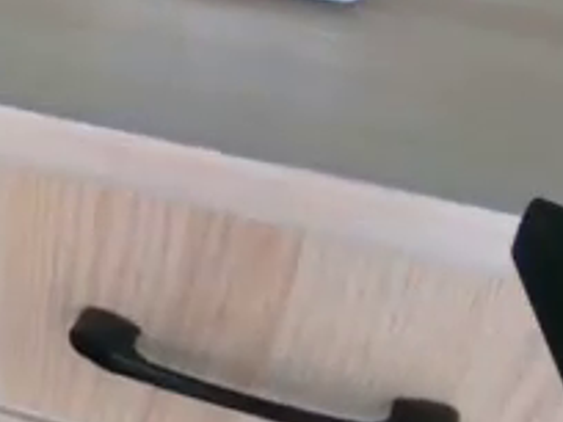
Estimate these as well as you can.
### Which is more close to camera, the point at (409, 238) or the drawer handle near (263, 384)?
In the depth comparison of the point at (409, 238) and the drawer handle near (263, 384), the closer one is the point at (409, 238).

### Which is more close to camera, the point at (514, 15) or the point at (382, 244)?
In the depth comparison of the point at (514, 15) and the point at (382, 244), the closer one is the point at (382, 244).

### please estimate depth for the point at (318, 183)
From where the picture was taken, the point at (318, 183) is about 24.8 centimetres away.

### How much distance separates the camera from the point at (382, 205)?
The camera sees the point at (382, 205) at a depth of 24.7 centimetres.

